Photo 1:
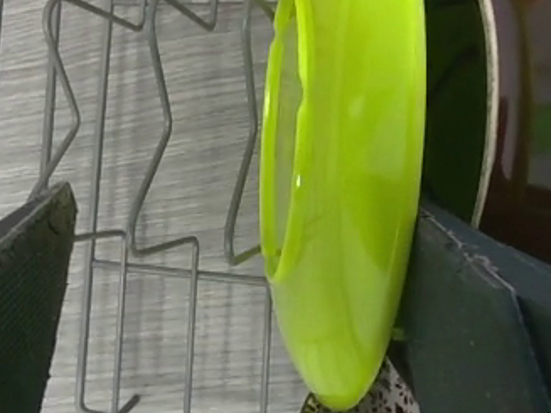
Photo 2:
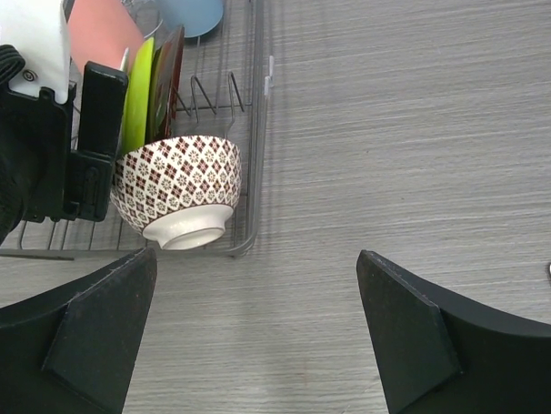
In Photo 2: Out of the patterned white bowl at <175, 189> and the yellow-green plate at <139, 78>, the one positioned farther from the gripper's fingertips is the yellow-green plate.
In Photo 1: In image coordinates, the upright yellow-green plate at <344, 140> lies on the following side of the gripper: right.
